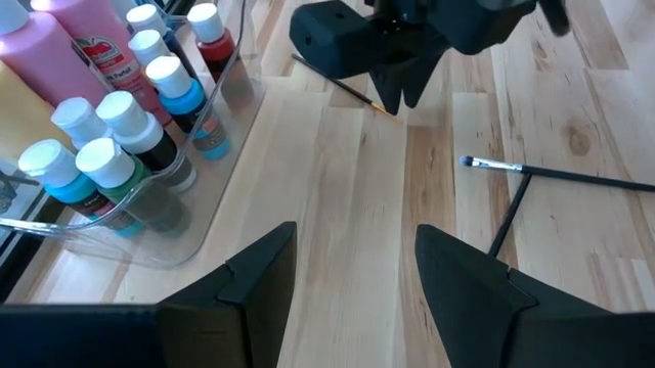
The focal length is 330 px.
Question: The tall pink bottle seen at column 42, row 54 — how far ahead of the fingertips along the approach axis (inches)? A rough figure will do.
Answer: 6

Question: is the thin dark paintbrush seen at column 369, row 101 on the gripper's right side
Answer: yes

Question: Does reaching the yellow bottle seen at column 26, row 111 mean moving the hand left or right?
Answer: left

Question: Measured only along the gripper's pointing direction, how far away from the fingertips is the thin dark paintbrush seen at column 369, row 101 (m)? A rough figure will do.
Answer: 0.26

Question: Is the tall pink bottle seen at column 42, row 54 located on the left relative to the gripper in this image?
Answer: yes

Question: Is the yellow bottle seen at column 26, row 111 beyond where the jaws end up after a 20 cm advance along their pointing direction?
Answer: no

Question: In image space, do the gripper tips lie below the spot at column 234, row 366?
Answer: no

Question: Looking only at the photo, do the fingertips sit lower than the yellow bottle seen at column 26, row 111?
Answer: yes

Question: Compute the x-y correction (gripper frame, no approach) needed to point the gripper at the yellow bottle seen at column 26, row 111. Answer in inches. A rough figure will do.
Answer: 9 left, 1 up

